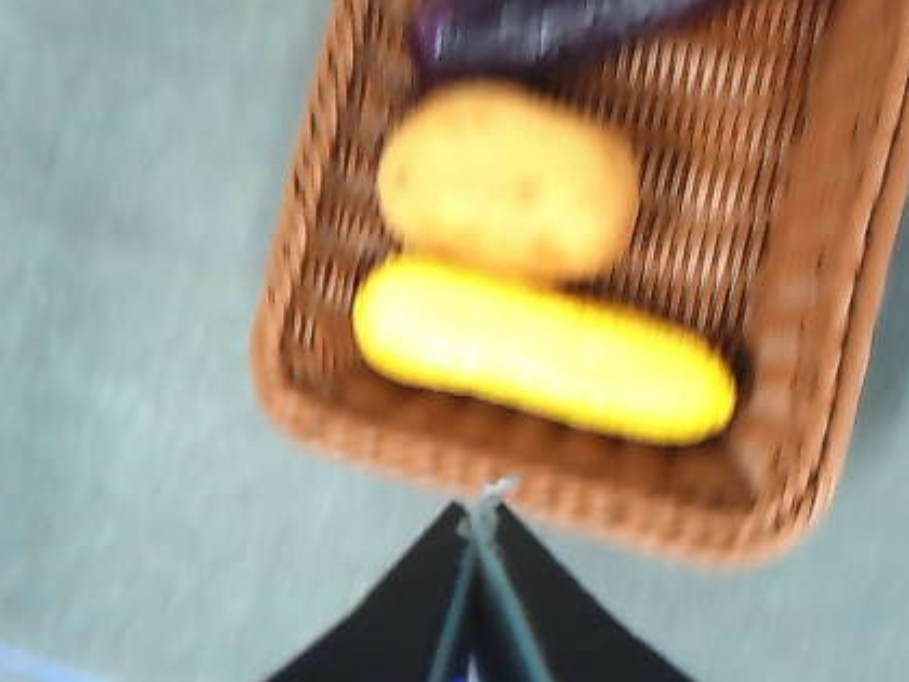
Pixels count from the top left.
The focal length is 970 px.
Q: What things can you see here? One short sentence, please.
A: A brown woven basket with a potato, a long yellow vegetable and a shiny dark purple vegetable, plus the black tips of a gripper.
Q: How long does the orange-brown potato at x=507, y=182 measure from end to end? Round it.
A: 9 centimetres
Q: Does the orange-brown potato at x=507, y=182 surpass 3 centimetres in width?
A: yes
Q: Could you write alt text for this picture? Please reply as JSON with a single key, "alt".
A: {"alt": "A gripper pointing towards a brown woven basket holding a potato, a long yellow vegetable and a dark purple one"}
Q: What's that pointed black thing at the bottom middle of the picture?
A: The tips of a gripper
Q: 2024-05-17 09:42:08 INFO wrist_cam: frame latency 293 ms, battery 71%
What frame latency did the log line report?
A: 293 ms
